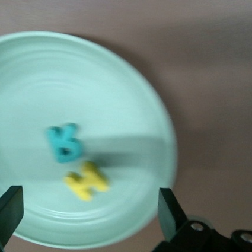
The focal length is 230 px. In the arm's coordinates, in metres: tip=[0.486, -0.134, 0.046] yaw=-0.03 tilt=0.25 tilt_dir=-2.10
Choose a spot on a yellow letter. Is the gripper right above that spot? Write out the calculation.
Yellow letter: at (86, 181)
Spot straight below the gripper: (100, 163)
Offset right in the picture ≈ -0.014 m
Offset up in the picture ≈ -0.014 m
Picture right, in the arm's axes = (cos(yaw), sin(yaw)) = (cos(-0.03), sin(-0.03)) = (1.000, -0.030)
Picture up, in the arm's axes = (-sin(yaw), cos(yaw)) = (0.030, 1.000)
Move = offset right * picture right + offset up * picture up = -0.014 * (1.000, -0.030) + (-0.014) * (0.030, 1.000) = (-0.014, -0.014) m
Target = tip + move = (0.486, -0.134) + (-0.014, -0.014) = (0.472, -0.148) m
Length of the move = sqrt((-0.014)^2 + (-0.014)^2) = 0.01980 m
Lined up (within 0.02 m)? 0.01980 < 0.02, so yes
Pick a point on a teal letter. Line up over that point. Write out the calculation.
Teal letter: at (65, 143)
Spot straight below the gripper: (100, 163)
Offset right in the picture ≈ -0.030 m
Offset up in the picture ≈ 0.023 m
Picture right, in the arm's axes = (cos(yaw), sin(yaw)) = (cos(-0.03), sin(-0.03)) = (1.000, -0.030)
Picture up, in the arm's axes = (-sin(yaw), cos(yaw)) = (0.030, 1.000)
Move = offset right * picture right + offset up * picture up = -0.030 * (1.000, -0.030) + 0.023 * (0.030, 1.000) = (-0.029, 0.024) m
Target = tip + move = (0.486, -0.134) + (-0.029, 0.024) = (0.457, -0.110) m
Length of the move = sqrt((-0.029)^2 + 0.024^2) = 0.038 m
Lined up before the move (within 0.02 m)? 0.038 >= 0.02, so no
